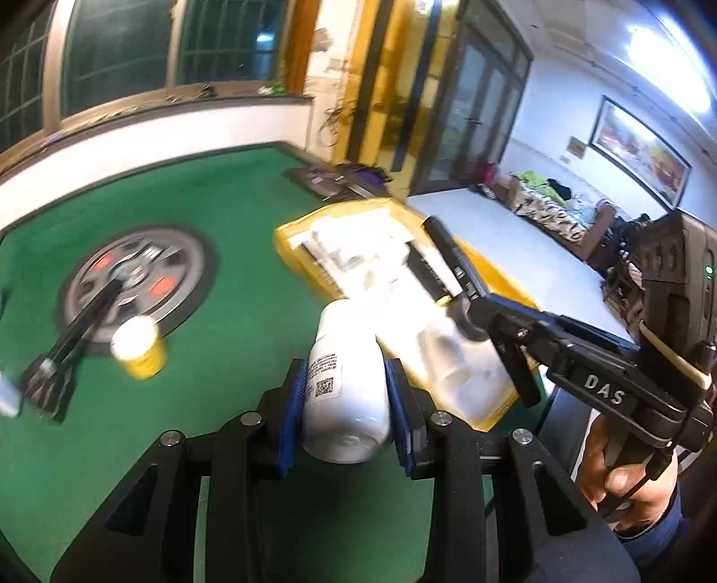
pixel (446,114) depth estimate: 214.3cm.
the white bottle near (345,395) range from camera: 8.9cm.
pixel (370,274) z distance from camera: 26.8cm.
depth to the yellow tray near (296,251): 27.4cm.
